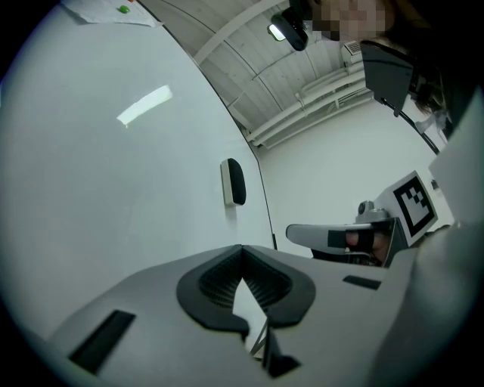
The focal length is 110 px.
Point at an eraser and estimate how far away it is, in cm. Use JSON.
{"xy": [233, 182], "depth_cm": 25.1}
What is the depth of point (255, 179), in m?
0.65
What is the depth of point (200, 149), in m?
0.22
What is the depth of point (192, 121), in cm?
21.3
